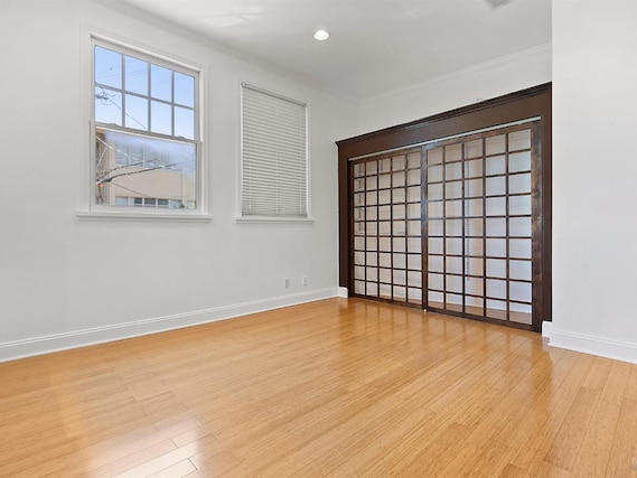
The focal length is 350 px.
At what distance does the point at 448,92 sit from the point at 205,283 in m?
3.96

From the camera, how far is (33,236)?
2753 mm

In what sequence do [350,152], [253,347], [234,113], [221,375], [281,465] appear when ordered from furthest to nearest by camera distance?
[350,152] → [234,113] → [253,347] → [221,375] → [281,465]

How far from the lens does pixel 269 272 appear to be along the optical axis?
4.41 m

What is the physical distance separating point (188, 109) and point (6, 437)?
313cm

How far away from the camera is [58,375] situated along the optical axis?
2.40m

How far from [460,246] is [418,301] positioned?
0.85 m

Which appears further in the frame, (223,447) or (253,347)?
(253,347)

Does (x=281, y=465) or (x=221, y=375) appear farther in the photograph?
(x=221, y=375)

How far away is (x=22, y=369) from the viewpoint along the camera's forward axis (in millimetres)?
2491

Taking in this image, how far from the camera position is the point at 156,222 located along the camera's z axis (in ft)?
11.3

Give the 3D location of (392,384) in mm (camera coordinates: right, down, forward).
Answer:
(468, 924, 2245)

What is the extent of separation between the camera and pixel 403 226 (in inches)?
183

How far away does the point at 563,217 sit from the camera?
2.96 m

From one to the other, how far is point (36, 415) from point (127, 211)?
6.18 ft

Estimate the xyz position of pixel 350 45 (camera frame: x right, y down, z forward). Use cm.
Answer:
(36, -216, 394)

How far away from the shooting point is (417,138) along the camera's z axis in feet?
14.1

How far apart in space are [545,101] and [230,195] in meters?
3.28

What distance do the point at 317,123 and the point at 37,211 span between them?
346cm

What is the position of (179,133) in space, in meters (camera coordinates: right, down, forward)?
(-1.45, -1.10, 3.66)

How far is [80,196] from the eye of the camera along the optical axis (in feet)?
9.81

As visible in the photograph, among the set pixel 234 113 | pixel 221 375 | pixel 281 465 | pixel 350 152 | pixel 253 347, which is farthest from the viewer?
pixel 350 152

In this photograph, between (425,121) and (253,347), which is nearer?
(253,347)
